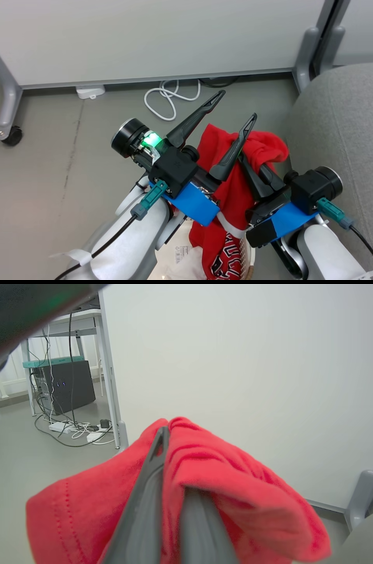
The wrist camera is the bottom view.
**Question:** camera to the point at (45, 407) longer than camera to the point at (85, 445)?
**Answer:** yes

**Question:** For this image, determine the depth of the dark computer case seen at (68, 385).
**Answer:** about 177.6 cm

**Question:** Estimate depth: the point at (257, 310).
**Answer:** about 54.7 cm

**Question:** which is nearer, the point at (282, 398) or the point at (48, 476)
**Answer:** the point at (282, 398)

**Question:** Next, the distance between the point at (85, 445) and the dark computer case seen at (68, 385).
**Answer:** about 90.1 cm

